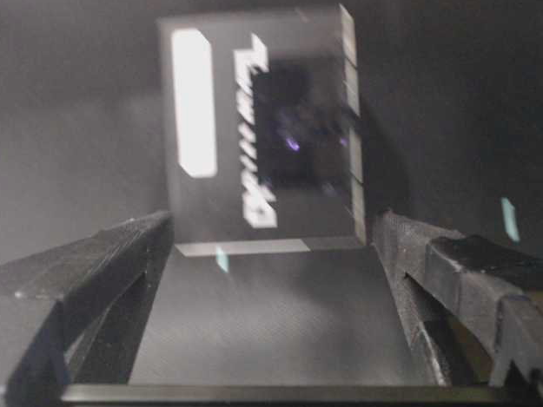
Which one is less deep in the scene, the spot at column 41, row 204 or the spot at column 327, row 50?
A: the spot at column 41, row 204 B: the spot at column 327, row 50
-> B
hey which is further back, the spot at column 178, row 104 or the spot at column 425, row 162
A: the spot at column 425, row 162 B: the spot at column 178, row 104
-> A
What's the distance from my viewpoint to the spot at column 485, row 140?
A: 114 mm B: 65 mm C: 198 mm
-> C
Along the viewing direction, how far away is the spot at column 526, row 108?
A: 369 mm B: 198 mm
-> B
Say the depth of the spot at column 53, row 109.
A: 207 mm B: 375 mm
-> A
